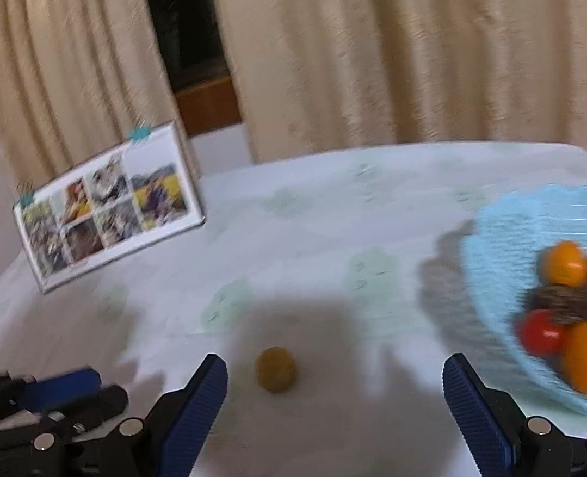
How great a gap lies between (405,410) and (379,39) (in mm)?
682

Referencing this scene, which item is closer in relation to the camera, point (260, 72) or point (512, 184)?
point (512, 184)

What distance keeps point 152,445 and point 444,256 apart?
25.7cm

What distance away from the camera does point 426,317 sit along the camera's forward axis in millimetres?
211

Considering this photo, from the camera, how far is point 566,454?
0.04 metres

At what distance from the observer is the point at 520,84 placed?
22.59 inches

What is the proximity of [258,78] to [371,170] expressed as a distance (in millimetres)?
345

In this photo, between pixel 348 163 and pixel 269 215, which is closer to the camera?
pixel 269 215

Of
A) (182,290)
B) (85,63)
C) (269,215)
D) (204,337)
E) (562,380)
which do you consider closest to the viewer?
(562,380)

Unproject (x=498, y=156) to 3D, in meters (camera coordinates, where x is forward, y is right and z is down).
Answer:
(0.397, 0.282, -0.122)

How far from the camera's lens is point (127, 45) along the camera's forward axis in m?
0.56

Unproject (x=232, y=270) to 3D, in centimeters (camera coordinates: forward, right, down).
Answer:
(32.1, -5.9, 3.0)

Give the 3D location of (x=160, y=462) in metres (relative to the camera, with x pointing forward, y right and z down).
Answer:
(0.061, -0.033, 0.050)

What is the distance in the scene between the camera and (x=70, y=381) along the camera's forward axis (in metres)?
0.15

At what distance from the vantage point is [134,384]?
224 millimetres

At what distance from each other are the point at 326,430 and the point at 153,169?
1.232 feet

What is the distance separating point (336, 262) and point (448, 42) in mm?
585

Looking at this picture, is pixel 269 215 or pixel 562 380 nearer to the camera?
pixel 562 380

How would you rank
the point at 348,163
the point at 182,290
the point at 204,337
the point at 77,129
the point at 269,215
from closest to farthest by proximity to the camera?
the point at 204,337, the point at 182,290, the point at 269,215, the point at 348,163, the point at 77,129

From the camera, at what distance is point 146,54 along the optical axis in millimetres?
601

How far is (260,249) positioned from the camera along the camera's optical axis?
339mm

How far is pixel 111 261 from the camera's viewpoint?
1.387ft

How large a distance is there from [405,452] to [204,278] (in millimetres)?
246
